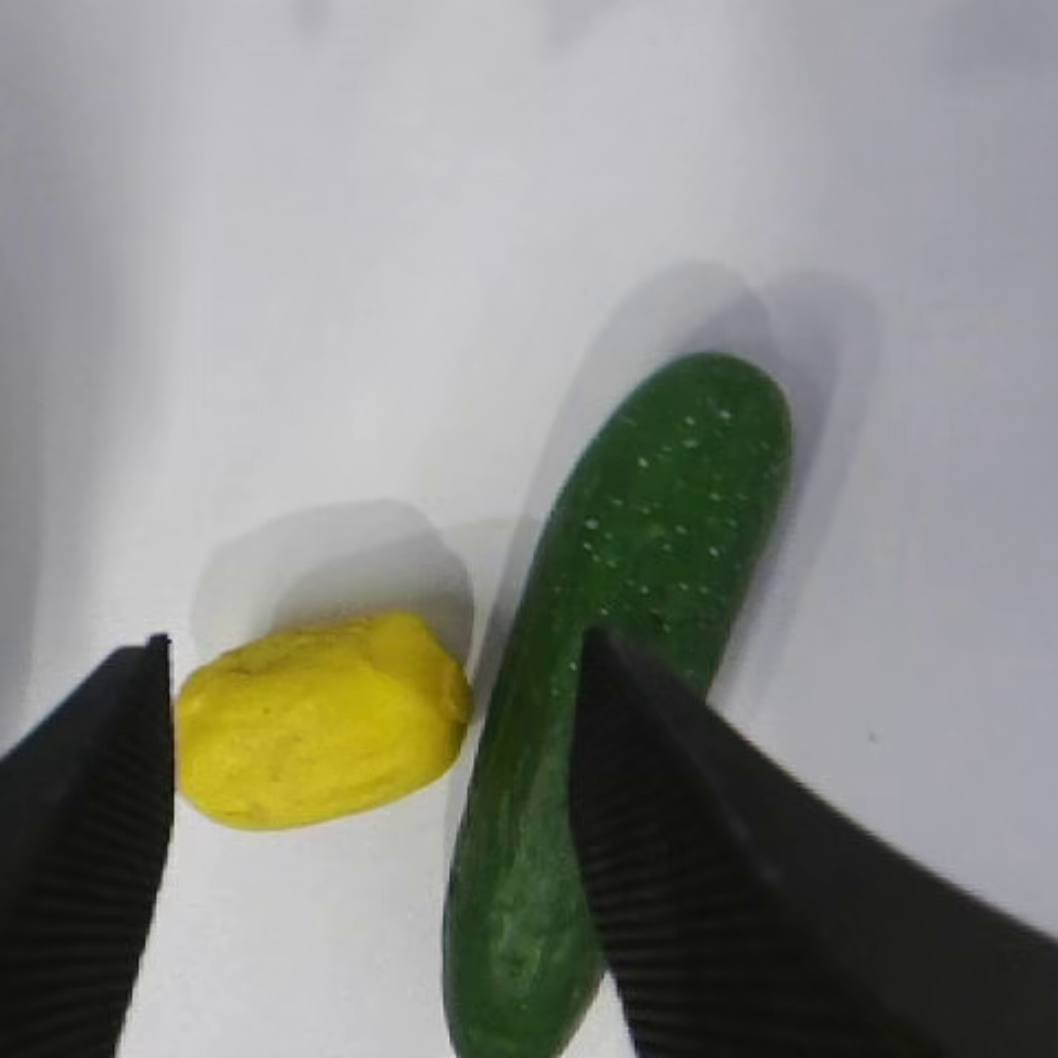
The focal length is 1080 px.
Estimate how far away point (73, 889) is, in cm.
8.7
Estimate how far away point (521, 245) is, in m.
0.268
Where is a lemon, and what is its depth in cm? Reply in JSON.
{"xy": [311, 726], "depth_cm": 25.0}
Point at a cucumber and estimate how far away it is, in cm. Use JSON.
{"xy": [664, 512], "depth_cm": 23.1}
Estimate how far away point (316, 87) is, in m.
0.274
